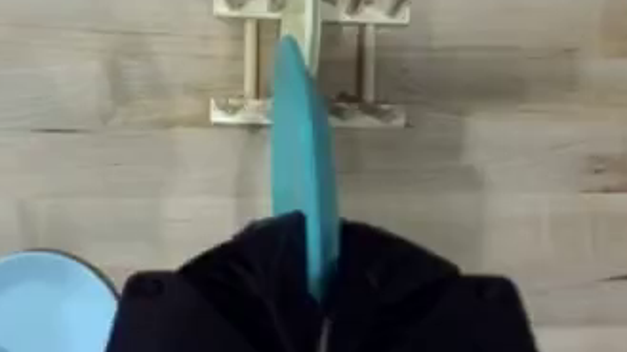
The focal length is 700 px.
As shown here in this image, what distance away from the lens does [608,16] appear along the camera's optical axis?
46.6 centimetres

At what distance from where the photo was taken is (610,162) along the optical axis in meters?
0.470

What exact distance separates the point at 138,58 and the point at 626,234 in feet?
1.139

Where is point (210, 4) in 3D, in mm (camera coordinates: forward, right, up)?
(458, -67, 112)

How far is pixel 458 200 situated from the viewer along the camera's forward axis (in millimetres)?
468

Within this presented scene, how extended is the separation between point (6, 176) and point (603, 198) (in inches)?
15.65

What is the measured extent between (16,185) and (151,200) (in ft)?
0.292

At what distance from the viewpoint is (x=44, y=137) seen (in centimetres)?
45.8

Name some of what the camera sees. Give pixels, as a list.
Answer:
- teal plate [303,170]

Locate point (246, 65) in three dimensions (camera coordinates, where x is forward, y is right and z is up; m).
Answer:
(0.449, -0.043, 0.071)

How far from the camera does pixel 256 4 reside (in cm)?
44.5

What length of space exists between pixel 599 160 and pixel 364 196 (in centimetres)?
16.0

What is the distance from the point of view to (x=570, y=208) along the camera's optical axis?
18.51 inches

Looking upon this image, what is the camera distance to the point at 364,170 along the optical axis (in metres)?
0.465

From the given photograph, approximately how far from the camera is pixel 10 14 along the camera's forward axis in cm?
45.5
